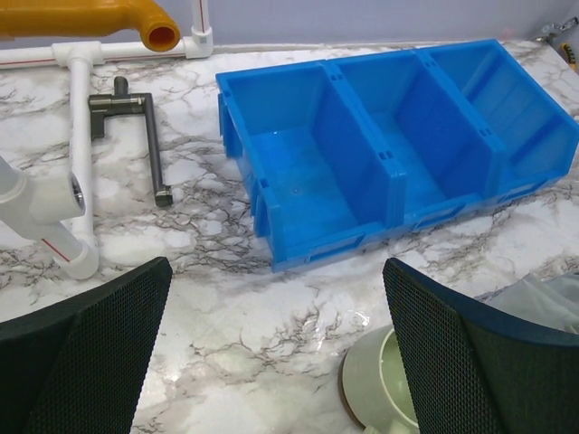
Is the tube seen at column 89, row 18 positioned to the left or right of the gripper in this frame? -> left
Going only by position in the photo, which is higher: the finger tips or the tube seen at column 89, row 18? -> the tube seen at column 89, row 18
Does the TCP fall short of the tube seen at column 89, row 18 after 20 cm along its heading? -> no
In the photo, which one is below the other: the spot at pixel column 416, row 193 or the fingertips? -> the fingertips
